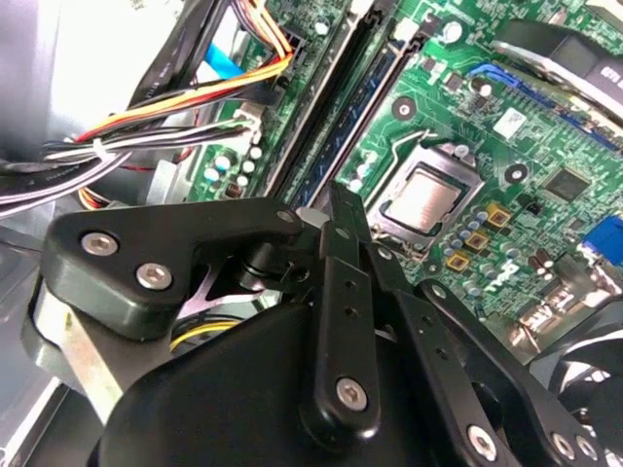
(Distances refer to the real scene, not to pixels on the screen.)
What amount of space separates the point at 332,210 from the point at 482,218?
11.5cm

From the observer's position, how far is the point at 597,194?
0.216m

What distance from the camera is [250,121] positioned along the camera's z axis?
172 mm

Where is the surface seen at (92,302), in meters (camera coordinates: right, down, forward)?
(-0.040, 0.013, 0.070)

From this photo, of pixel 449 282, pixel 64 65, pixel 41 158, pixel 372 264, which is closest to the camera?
pixel 372 264

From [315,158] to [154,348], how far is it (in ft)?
0.484

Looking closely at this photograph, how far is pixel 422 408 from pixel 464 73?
0.525 ft

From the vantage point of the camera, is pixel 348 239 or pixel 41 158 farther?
pixel 41 158

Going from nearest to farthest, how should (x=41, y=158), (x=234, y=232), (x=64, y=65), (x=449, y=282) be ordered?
(x=234, y=232) → (x=41, y=158) → (x=64, y=65) → (x=449, y=282)

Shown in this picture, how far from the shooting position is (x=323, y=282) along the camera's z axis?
0.092m

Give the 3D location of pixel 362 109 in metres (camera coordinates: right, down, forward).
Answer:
(0.023, -0.053, 0.168)

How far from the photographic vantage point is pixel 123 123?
0.143 meters

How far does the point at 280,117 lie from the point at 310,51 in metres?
0.034

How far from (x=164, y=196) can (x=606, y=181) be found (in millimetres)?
251

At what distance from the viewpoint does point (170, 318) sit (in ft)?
0.242

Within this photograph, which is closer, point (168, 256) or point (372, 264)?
point (168, 256)

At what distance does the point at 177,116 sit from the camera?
0.668 feet

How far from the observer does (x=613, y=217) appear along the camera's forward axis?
22.3 centimetres

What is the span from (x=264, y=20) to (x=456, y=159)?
0.119 m

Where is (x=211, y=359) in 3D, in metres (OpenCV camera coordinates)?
(-0.017, 0.022, 0.067)

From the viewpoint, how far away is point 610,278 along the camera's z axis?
0.760 ft

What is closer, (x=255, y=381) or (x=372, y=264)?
(x=255, y=381)

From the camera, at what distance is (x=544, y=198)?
0.219 meters
